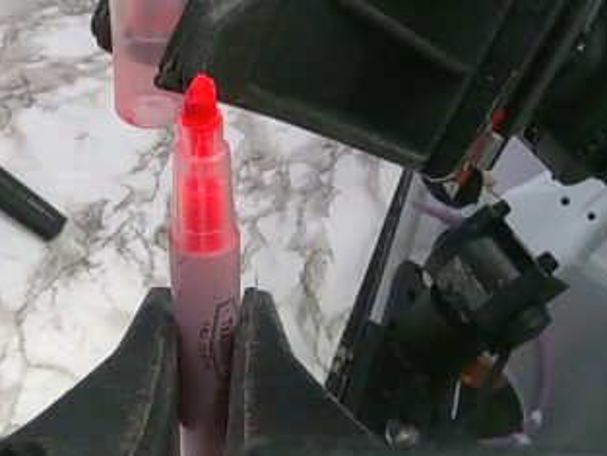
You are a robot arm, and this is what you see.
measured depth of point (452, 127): 172 mm.
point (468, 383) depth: 617 mm.
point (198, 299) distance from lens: 116 mm.
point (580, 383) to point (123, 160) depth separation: 100 mm.
